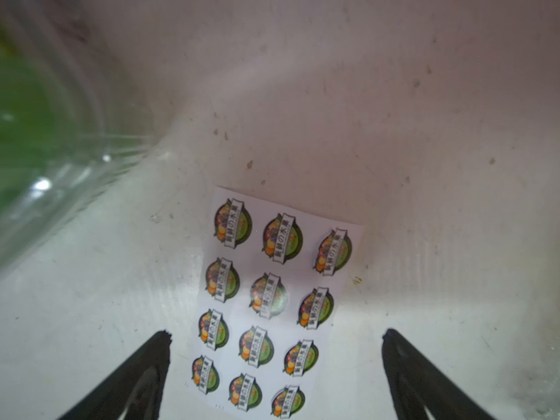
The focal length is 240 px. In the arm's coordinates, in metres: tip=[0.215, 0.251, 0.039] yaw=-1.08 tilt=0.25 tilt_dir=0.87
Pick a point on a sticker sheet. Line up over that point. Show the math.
Sticker sheet: at (272, 287)
Where the gripper would land: (285, 296)
Error right in the picture ≈ -0.007 m
Error up in the picture ≈ 0.005 m
Picture right, in the arm's axes = (cos(yaw), sin(yaw)) = (cos(-1.08), sin(-1.08)) = (0.471, -0.882)
Picture up, in the arm's axes = (-sin(yaw), cos(yaw)) = (0.882, 0.471)
Move = error right * picture right + error up * picture up = -0.007 * (0.471, -0.882) + 0.005 * (0.882, 0.471) = (0.001, 0.009) m
Goal = tip + move = (0.215, 0.251) + (0.001, 0.009) = (0.216, 0.260) m
Distance to move = sqrt(0.001^2 + 0.009^2) = 0.009 m
Lined up before the move (within 0.02 m)? 0.009 < 0.02, so yes
